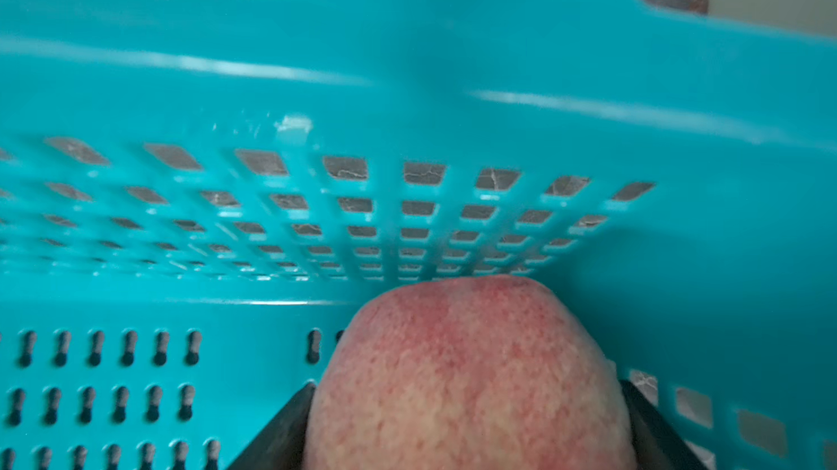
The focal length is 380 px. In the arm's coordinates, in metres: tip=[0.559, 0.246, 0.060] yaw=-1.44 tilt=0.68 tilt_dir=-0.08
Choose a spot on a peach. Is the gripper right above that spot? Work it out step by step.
Peach: pixel (469, 450)
Going straight down, the gripper lands at: (466, 419)
Error right in the image ≈ -0.005 m
Error up in the image ≈ 0.005 m, ignoring height (the point only appears below the landing spot because of the viewpoint)
Image right, in the arm's axes = (cos(yaw), sin(yaw)) = (cos(-1.44), sin(-1.44)) = (0.130, -0.991)
Image up, in the arm's axes = (-sin(yaw), cos(yaw)) = (0.991, 0.130)
Move = error right × image right + error up × image up = -0.005 × (0.130, -0.991) + 0.005 × (0.991, 0.130) = (0.004, 0.006) m
New position = tip + move = (0.559, 0.246) + (0.004, 0.006) = (0.563, 0.252) m
Length of the move = √(0.004² + 0.006²) = 0.007 m
Lined up (within 0.02 m)? 0.007 < 0.02, so yes
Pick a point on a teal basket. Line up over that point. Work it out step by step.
Teal basket: pixel (209, 149)
Going straight down, the gripper lands at: (466, 419)
Error right in the image ≈ -0.044 m
Error up in the image ≈ 0.047 m
Image right, in the arm's axes = (cos(yaw), sin(yaw)) = (cos(-1.44), sin(-1.44)) = (0.130, -0.991)
Image up, in the arm's axes = (-sin(yaw), cos(yaw)) = (0.991, 0.130)
Move = error right × image right + error up × image up = -0.044 × (0.130, -0.991) + 0.047 × (0.991, 0.130) = (0.041, 0.050) m
New position = tip + move = (0.559, 0.246) + (0.041, 0.050) = (0.600, 0.296) m
Length of the move = √(0.041² + 0.050²) = 0.065 m
Lined up to begin with (within 0.02 m)? 0.065 ≥ 0.02, so no
